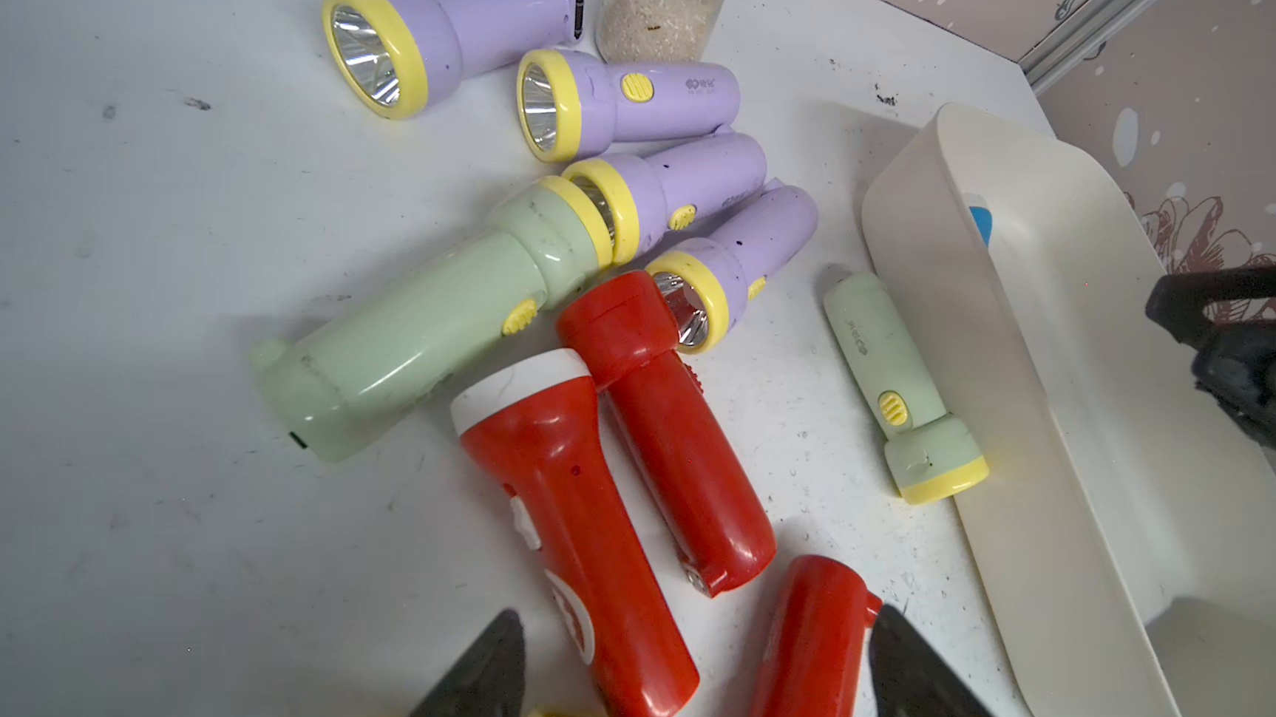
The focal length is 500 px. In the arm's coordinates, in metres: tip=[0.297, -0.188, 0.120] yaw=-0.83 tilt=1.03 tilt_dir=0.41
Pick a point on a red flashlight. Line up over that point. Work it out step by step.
Red flashlight: pixel (528, 414)
Spot straight below the gripper: (578, 624)
Error right in the image ≈ -0.027 m
Error up in the image ≈ 0.055 m
Image right, in the arm's axes = (cos(yaw), sin(yaw)) = (cos(-0.83), sin(-0.83)) = (0.675, -0.738)
Image up, in the arm's axes = (-sin(yaw), cos(yaw)) = (0.738, 0.675)
Move = error right × image right + error up × image up = -0.027 × (0.675, -0.738) + 0.055 × (0.738, 0.675) = (0.022, 0.057) m
Target = tip + move = (0.297, -0.188) + (0.022, 0.057) = (0.319, -0.131) m
Distance to move = √(0.022² + 0.057²) = 0.061 m
Lined up before moving (within 0.02 m)? 0.061 ≥ 0.02, so no
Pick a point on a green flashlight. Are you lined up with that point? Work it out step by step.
Green flashlight: pixel (937, 463)
Spot straight below the gripper: (578, 624)
Error right in the image ≈ 0.173 m
Error up in the image ≈ 0.065 m
Image right, in the arm's axes = (cos(yaw), sin(yaw)) = (cos(-0.83), sin(-0.83)) = (0.675, -0.738)
Image up, in the arm's axes = (-sin(yaw), cos(yaw)) = (0.738, 0.675)
Move = error right × image right + error up × image up = 0.173 × (0.675, -0.738) + 0.065 × (0.738, 0.675) = (0.165, -0.084) m
Target = tip + move = (0.297, -0.188) + (0.165, -0.084) = (0.462, -0.272) m
Distance to move = √(0.165² + (-0.084)²) = 0.185 m
Lined up (within 0.02 m)? 0.185 ≥ 0.02, so no
